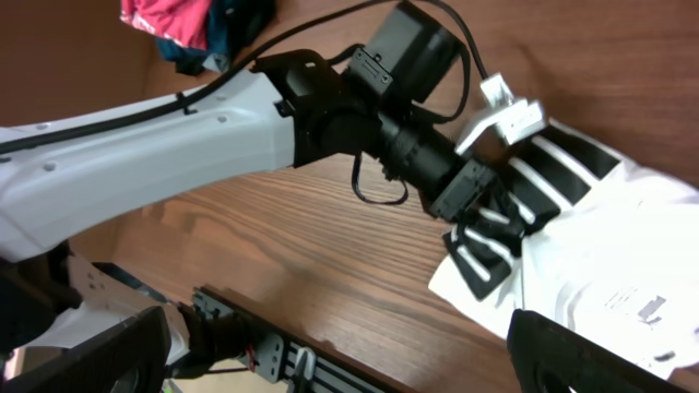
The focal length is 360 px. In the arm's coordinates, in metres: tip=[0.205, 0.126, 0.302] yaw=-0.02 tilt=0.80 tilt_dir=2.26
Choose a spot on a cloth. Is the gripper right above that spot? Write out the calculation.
Cloth: pixel (597, 258)
Going straight down, the gripper lands at: (518, 271)
Offset right in the image ≈ 0.065 m
Offset up in the image ≈ 0.013 m
Image right, in the arm's axes = (cos(yaw), sin(yaw)) = (cos(-0.02), sin(-0.02)) = (1.000, -0.020)
Image up, in the arm's axes = (-sin(yaw), cos(yaw)) = (0.020, 1.000)
Move = offset right * image right + offset up * image up = 0.065 * (1.000, -0.020) + 0.013 * (0.020, 1.000) = (0.065, 0.012) m
New position = tip + move = (0.205, 0.126) + (0.065, 0.012) = (0.270, 0.138) m
Length of the move = sqrt(0.065^2 + 0.012^2) = 0.066 m
Lined up (within 0.02 m)? 0.066 >= 0.02, so no
